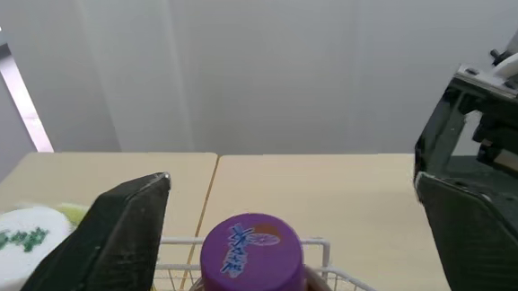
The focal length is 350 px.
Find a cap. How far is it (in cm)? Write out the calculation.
Location: (251, 254)
Endpoints: (203, 278), (303, 266)
Span in the image = √((303 − 203)² + (278 − 266)²) = 101 px
Physical span ≈ 2.7 cm
Distance = focal length × physical span ÷ span in the image = 350 × 2.7 ÷ 101 = 9.4 cm
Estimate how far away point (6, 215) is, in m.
0.114
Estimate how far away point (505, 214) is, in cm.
6.8
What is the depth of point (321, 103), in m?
0.817
